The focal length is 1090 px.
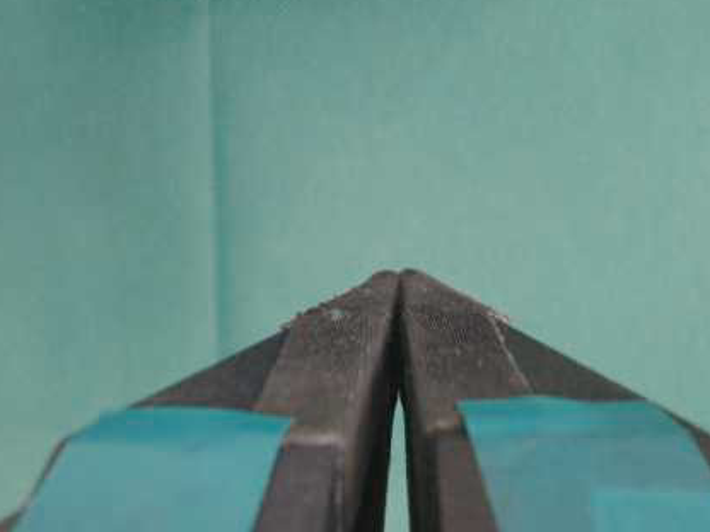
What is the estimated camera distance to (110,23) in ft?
0.950

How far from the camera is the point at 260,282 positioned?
1.003 ft

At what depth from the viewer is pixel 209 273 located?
1.007 ft

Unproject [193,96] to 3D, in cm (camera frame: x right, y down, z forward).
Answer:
(-4.3, -4.6, 29.3)

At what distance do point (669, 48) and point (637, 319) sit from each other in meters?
0.073

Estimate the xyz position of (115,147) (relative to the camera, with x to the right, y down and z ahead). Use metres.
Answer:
(-0.066, -0.033, 0.300)

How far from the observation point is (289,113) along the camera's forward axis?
291 mm

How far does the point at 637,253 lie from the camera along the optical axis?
290 millimetres

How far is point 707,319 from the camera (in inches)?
11.53

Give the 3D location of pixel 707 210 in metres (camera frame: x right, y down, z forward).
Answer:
(0.093, -0.015, 0.284)

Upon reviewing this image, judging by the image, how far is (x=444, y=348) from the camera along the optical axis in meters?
0.111

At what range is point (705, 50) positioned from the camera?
0.894 ft

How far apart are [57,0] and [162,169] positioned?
5.2 centimetres

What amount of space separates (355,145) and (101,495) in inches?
8.70

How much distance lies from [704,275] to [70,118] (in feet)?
0.581

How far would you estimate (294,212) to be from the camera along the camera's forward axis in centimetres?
29.8

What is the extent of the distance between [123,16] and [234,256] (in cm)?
7.1

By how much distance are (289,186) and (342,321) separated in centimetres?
17.9
